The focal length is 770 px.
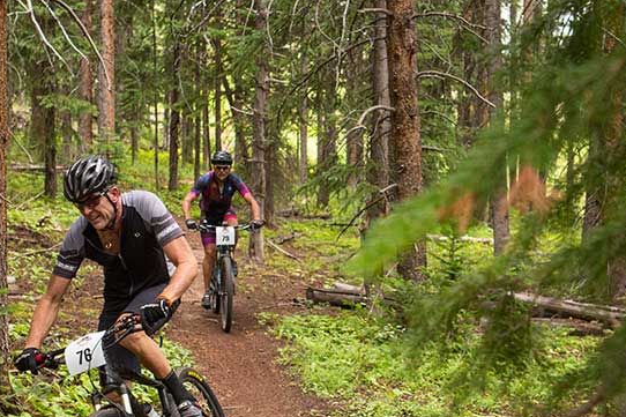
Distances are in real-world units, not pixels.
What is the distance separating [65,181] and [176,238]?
2.70ft

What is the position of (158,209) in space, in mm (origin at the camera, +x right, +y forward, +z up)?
(-1098, 5620, -14)

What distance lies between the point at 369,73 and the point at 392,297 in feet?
27.6

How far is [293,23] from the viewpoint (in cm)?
1052

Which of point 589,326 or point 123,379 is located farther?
point 589,326

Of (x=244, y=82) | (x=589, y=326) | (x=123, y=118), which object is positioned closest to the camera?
(x=589, y=326)

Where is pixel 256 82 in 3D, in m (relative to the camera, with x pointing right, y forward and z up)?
(-1.22, 17.37, 2.77)

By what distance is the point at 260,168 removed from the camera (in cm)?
1807

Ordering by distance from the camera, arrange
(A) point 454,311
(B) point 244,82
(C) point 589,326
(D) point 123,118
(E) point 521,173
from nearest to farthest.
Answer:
(E) point 521,173
(A) point 454,311
(C) point 589,326
(B) point 244,82
(D) point 123,118

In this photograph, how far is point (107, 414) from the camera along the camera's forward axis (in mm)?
5250

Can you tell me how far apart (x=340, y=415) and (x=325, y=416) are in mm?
171

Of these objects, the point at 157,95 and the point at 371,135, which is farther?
the point at 157,95

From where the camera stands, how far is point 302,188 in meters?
13.4

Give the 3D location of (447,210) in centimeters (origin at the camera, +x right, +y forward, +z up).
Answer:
(32, 180, -1)

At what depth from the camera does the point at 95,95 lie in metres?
23.2

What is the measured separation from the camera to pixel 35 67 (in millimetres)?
22679

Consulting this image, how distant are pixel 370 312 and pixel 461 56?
1114 centimetres

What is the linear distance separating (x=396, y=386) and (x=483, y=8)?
31.9 feet

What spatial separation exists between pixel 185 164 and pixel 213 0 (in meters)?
32.2

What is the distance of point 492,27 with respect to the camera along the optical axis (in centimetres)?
1334

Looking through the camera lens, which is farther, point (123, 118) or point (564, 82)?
point (123, 118)

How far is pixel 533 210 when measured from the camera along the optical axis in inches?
96.4

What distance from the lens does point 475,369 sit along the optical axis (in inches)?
107
